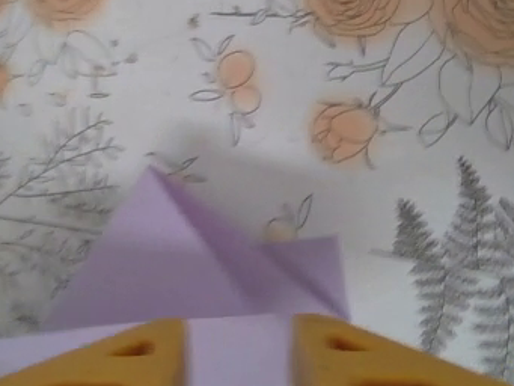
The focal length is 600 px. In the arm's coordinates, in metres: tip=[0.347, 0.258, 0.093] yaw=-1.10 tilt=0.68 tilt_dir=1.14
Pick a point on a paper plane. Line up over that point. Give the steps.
Paper plane: pixel (184, 260)
Spot straight below the gripper: (368, 265)
Gap right in the image ≈ -0.051 m
Gap up in the image ≈ 0.000 m
Image right, in the arm's axes = (cos(yaw), sin(yaw)) = (cos(-1.10), sin(-1.10)) = (0.454, -0.891)
Image up, in the arm's axes = (-sin(yaw), cos(yaw)) = (0.891, 0.454)
Move = gap right · image right + gap up · image up = -0.051 · (0.454, -0.891) + 0.000 · (0.891, 0.454) = (-0.023, 0.045) m
Target = tip + move = (0.347, 0.258) + (-0.023, 0.045) = (0.324, 0.303) m
Length of the move = √((-0.023)² + 0.045²) = 0.051 m
Lined up before the move (within 0.02 m)? 0.051 ≥ 0.02, so no
